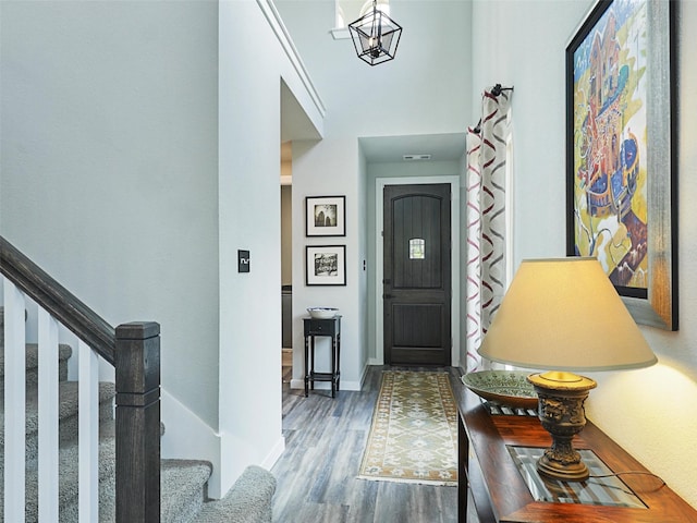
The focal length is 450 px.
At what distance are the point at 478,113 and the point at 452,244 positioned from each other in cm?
193

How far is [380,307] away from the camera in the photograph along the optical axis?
5629 millimetres

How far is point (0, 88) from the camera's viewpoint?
218 cm

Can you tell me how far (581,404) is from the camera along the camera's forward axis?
108cm

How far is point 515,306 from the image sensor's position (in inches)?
43.4

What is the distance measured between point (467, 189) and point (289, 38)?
1.77 meters

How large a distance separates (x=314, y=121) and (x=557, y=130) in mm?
2614

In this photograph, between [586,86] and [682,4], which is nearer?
[682,4]

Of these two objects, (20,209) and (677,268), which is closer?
(677,268)

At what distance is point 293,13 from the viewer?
4.64 m

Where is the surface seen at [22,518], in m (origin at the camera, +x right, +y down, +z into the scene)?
(-0.82, 0.64, 1.12)

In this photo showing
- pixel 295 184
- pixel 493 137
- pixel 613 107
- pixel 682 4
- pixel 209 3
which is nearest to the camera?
pixel 682 4

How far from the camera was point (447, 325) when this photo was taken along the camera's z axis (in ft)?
18.1

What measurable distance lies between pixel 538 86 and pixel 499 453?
5.62 feet

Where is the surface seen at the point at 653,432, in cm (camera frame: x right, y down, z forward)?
(75, 42, 111)

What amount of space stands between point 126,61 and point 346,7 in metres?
3.20

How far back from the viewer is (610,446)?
1.26m

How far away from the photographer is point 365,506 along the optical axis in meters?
2.36

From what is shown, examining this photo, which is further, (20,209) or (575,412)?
(20,209)

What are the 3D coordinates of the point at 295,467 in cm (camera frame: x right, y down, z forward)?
(-33, 129, 280)

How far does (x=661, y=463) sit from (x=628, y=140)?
82 cm

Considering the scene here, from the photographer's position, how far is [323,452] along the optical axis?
9.95 ft

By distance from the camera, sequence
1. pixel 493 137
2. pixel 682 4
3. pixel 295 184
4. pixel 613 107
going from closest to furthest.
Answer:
pixel 682 4 → pixel 613 107 → pixel 493 137 → pixel 295 184
